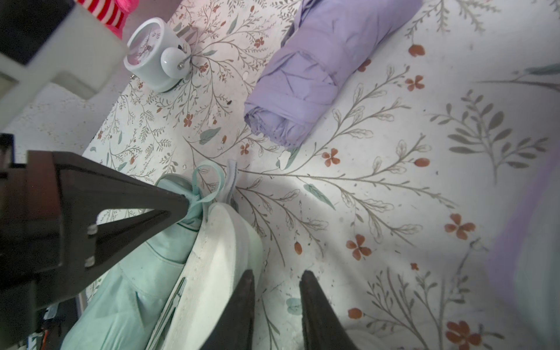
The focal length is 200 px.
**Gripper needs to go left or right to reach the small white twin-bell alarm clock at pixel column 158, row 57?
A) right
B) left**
B) left

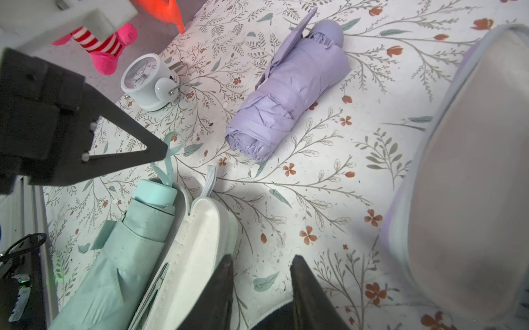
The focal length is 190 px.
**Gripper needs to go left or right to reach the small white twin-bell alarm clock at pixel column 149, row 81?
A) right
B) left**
B) left

